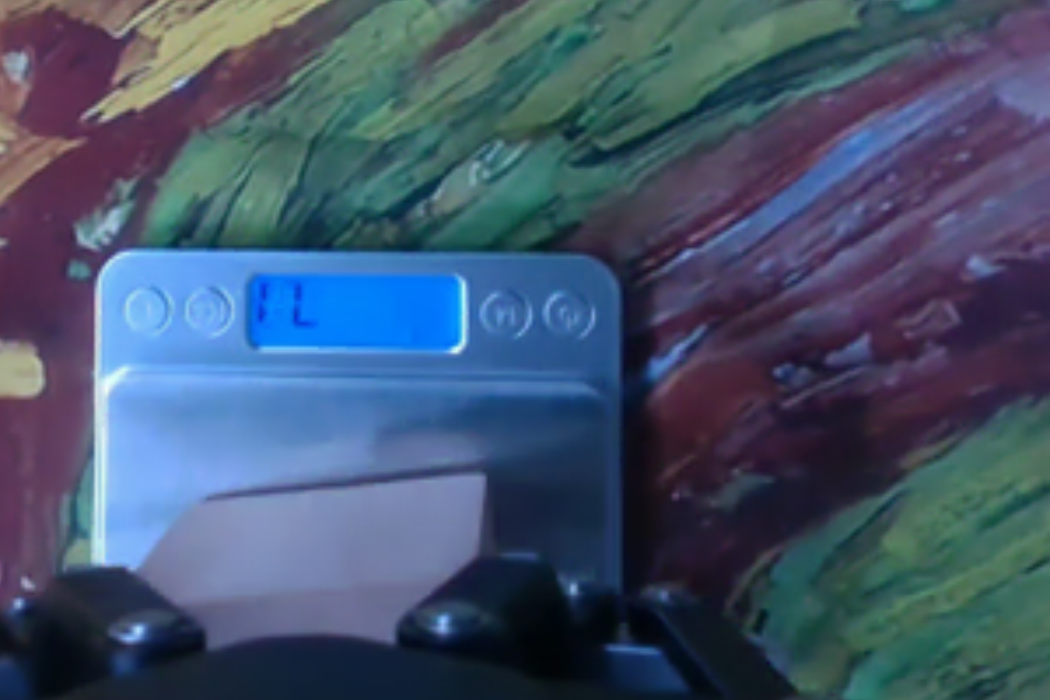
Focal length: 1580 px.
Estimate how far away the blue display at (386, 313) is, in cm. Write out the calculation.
Physical size ~ 4.1 cm
Edges: (249, 310), (463, 315)
Size in pixels = sqrt((463 - 249)**2 + (315 - 310)**2) = 214 px
Distance = focal length * physical size / size in pixels = 1580 * 4.1 / 214 = 30.3 cm
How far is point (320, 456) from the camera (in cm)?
30.1
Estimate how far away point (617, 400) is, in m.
0.30
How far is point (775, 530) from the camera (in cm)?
30.7
